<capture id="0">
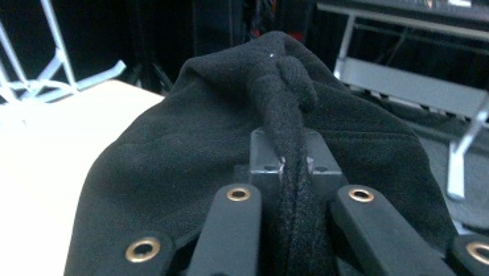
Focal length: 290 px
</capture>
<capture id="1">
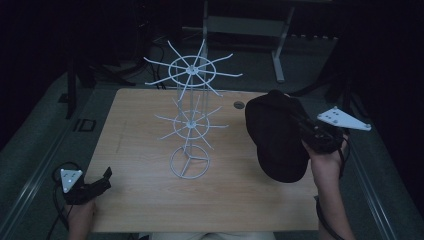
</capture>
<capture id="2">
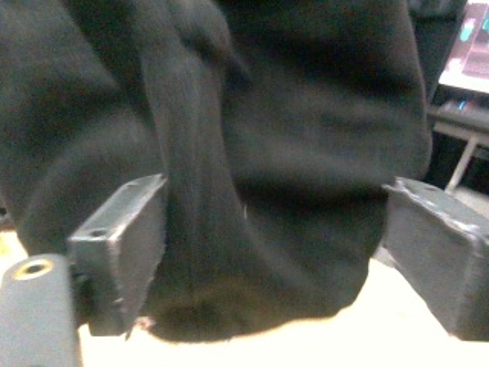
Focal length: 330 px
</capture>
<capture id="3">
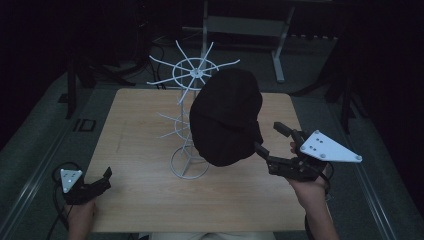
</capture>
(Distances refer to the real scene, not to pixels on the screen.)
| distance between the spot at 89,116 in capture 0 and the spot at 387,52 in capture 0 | 1.6 m |
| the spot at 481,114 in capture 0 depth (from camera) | 1.5 m |
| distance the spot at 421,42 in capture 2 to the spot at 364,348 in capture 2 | 1.9 m |
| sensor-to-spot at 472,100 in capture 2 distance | 1.5 m |
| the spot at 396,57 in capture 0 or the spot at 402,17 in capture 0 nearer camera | the spot at 402,17 in capture 0 |
